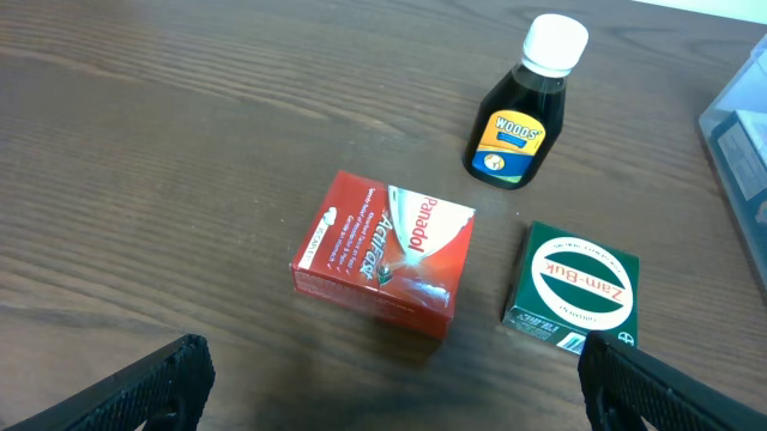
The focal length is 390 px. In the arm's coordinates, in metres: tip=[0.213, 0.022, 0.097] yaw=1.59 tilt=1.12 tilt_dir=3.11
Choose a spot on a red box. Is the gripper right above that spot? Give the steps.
Red box: at (379, 259)
Where the gripper would land: (358, 430)
Error right in the picture ≈ 0.005 m
Error up in the picture ≈ 0.075 m
Picture right, in the arm's axes = (cos(yaw), sin(yaw)) = (cos(1.59), sin(1.59)) = (-0.019, 1.000)
Picture up, in the arm's axes = (-sin(yaw), cos(yaw)) = (-1.000, -0.019)
Move = error right × picture right + error up × picture up = 0.005 × (-0.019, 1.000) + 0.075 × (-1.000, -0.019) = (-0.075, 0.004) m
Goal = tip + move = (0.213, 0.022) + (-0.075, 0.004) = (0.138, 0.026) m
Length of the move = √((-0.075)² + 0.004²) = 0.075 m
Lined up (within 0.02 m)? 0.075 ≥ 0.02, so no
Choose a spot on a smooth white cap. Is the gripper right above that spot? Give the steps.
Smooth white cap: at (557, 35)
Where the gripper would land: (358, 430)
Error right in the picture ≈ 0.090 m
Error up in the picture ≈ 0.167 m
Picture right, in the arm's axes = (cos(yaw), sin(yaw)) = (cos(1.59), sin(1.59)) = (-0.019, 1.000)
Picture up, in the arm's axes = (-sin(yaw), cos(yaw)) = (-1.000, -0.019)
Move = error right × picture right + error up × picture up = 0.090 × (-0.019, 1.000) + 0.167 × (-1.000, -0.019) = (-0.169, 0.087) m
Goal = tip + move = (0.213, 0.022) + (-0.169, 0.087) = (0.044, 0.109) m
Length of the move = √((-0.169)² + 0.087²) = 0.190 m
Lined up (within 0.02 m)? 0.190 ≥ 0.02, so no
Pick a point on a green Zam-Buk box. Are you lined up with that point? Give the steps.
Green Zam-Buk box: at (573, 297)
Where the gripper would land: (358, 430)
Error right in the picture ≈ 0.110 m
Error up in the picture ≈ 0.061 m
Picture right, in the arm's axes = (cos(yaw), sin(yaw)) = (cos(1.59), sin(1.59)) = (-0.019, 1.000)
Picture up, in the arm's axes = (-sin(yaw), cos(yaw)) = (-1.000, -0.019)
Move = error right × picture right + error up × picture up = 0.110 × (-0.019, 1.000) + 0.061 × (-1.000, -0.019) = (-0.063, 0.109) m
Goal = tip + move = (0.213, 0.022) + (-0.063, 0.109) = (0.150, 0.131) m
Length of the move = √((-0.063)² + 0.109²) = 0.126 m
Lined up (within 0.02 m)? 0.126 ≥ 0.02, so no
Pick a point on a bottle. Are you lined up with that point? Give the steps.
Bottle: at (518, 125)
Where the gripper would land: (358, 430)
Error right in the picture ≈ 0.087 m
Error up in the picture ≈ 0.158 m
Picture right, in the arm's axes = (cos(yaw), sin(yaw)) = (cos(1.59), sin(1.59)) = (-0.019, 1.000)
Picture up, in the arm's axes = (-sin(yaw), cos(yaw)) = (-1.000, -0.019)
Move = error right × picture right + error up × picture up = 0.087 × (-0.019, 1.000) + 0.158 × (-1.000, -0.019) = (-0.160, 0.084) m
Goal = tip + move = (0.213, 0.022) + (-0.160, 0.084) = (0.053, 0.106) m
Length of the move = √((-0.160)² + 0.084²) = 0.181 m
Lined up (within 0.02 m)? 0.181 ≥ 0.02, so no
